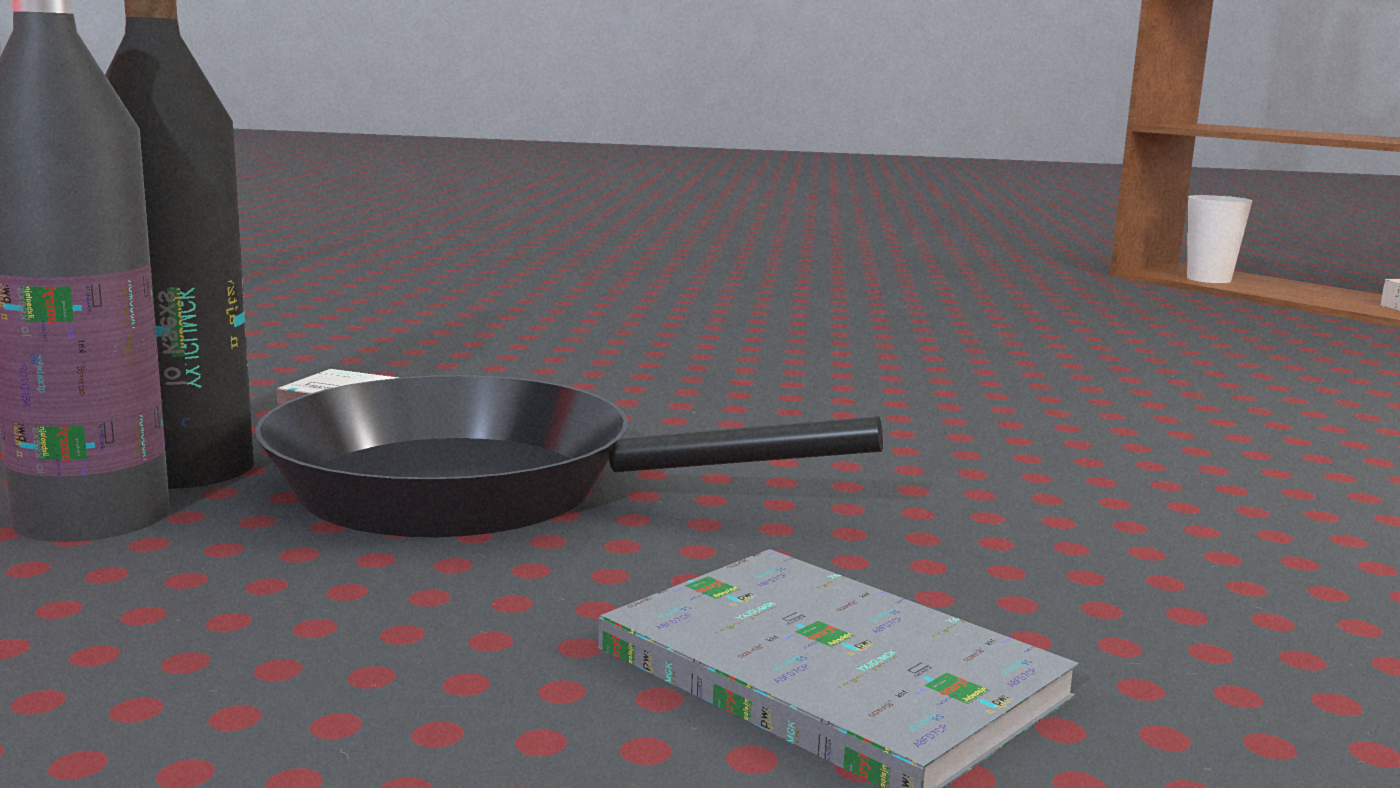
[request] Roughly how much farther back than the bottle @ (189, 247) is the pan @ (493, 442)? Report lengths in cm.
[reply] 13.8cm
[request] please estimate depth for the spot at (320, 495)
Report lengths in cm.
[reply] 76.5cm
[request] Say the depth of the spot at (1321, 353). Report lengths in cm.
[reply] 134.5cm
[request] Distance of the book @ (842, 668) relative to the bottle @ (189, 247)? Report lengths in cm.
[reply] 49.2cm
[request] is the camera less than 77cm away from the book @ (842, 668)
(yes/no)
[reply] yes
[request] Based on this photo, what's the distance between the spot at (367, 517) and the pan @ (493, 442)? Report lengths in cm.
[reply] 18.8cm
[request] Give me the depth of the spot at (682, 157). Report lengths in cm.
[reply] 350.0cm
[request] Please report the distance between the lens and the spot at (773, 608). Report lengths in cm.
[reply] 64.4cm
